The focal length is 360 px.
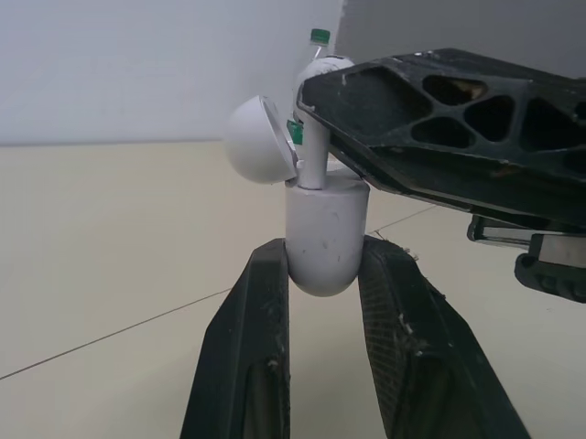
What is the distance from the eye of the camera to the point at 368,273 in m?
0.084

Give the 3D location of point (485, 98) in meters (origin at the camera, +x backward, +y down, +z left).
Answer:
(-0.060, -0.021, -0.032)

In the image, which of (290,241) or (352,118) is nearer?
(352,118)

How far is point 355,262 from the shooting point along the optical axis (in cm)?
8.7

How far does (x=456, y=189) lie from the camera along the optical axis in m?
0.063

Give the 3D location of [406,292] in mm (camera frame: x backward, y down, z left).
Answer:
(-69, 13, -21)

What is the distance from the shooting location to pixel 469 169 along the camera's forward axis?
6.1 cm

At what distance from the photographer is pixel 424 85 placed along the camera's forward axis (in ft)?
0.208

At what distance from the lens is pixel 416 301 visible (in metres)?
0.067

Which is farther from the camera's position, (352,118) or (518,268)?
(518,268)

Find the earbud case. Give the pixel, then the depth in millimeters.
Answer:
[325,229], 82 millimeters

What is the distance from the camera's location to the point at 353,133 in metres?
0.065

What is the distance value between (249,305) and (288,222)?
26 millimetres

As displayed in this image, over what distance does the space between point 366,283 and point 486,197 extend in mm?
33

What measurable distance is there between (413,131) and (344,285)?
41 millimetres

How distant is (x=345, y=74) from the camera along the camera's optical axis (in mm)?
65

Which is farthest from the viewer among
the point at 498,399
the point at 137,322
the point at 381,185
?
the point at 137,322

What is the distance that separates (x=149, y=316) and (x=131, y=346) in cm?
2.6
